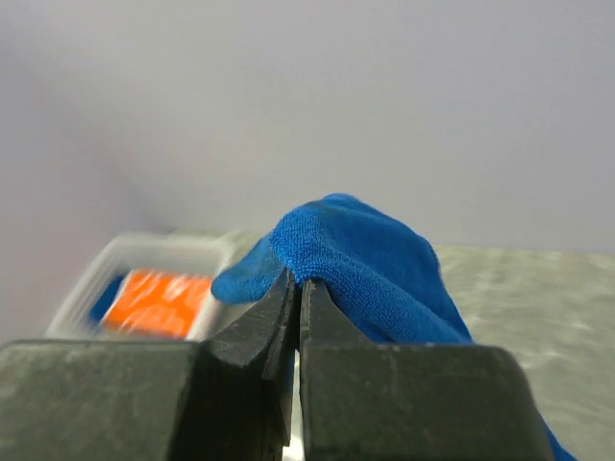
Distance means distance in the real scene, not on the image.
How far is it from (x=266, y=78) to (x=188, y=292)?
0.457m

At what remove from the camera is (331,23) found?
0.475 metres

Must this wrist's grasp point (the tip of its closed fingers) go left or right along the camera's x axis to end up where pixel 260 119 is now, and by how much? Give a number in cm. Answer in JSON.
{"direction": "left", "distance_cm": 8.6}

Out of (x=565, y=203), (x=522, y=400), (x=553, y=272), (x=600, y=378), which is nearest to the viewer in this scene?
(x=522, y=400)

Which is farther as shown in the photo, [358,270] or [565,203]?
[565,203]

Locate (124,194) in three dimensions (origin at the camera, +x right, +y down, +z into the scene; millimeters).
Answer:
(-470, -85, 927)

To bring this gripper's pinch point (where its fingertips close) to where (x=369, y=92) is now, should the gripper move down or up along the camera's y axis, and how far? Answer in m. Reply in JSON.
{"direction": "up", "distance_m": 0.213}

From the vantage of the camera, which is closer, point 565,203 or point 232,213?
point 565,203

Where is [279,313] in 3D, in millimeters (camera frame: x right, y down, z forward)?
(-9, 21, 95)

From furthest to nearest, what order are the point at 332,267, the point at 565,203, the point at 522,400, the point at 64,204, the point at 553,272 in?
the point at 64,204 → the point at 553,272 → the point at 565,203 → the point at 332,267 → the point at 522,400

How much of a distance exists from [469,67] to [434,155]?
0.150 metres

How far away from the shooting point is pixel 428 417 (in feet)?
0.097

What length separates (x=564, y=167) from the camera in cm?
54.4

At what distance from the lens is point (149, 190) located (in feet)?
3.017

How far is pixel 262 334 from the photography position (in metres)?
0.081

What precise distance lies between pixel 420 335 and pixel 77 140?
0.906 meters

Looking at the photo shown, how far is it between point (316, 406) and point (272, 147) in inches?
26.71

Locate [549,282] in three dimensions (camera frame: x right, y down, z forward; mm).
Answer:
(402, 92, 641)

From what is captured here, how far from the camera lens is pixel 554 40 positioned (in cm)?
42.0

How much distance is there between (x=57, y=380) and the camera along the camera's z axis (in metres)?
0.032

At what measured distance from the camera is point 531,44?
1.410 feet

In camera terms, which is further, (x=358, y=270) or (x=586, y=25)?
(x=586, y=25)

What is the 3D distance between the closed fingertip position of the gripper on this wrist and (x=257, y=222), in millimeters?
753

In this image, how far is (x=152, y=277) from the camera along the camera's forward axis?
2.745 feet

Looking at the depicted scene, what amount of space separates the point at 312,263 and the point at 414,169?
21.11 inches

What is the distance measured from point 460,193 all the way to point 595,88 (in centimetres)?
23.8

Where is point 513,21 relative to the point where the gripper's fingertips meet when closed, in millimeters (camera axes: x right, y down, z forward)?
(227, -250, 267)
